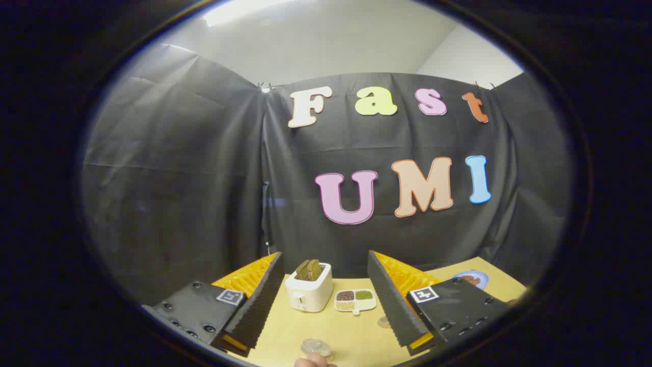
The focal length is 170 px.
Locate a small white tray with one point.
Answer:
(355,299)

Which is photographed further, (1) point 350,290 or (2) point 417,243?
(2) point 417,243

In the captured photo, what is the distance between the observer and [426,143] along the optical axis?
80.6 cm

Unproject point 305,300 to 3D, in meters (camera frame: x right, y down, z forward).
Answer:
(-0.080, 0.414, 0.426)

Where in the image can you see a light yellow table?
[351, 339]

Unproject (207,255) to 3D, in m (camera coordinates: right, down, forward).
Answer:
(-0.476, 0.289, 0.465)

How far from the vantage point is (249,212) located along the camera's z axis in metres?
0.744

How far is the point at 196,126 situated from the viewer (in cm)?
47.0

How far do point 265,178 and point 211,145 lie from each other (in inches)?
15.01

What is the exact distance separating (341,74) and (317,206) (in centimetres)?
100.6

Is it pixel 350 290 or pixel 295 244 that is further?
pixel 295 244

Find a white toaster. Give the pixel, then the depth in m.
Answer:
(309, 293), 0.427 m

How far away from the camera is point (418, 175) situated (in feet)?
2.651

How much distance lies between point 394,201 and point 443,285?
2.649 ft

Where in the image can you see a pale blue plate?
(484, 279)

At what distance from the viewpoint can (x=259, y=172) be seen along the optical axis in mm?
841

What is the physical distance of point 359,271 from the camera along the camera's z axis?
0.843 metres

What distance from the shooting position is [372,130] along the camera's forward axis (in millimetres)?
843

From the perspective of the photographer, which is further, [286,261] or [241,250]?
[286,261]

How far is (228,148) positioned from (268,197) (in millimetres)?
377

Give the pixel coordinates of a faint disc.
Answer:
(383, 322)

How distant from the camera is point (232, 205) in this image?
0.647 meters
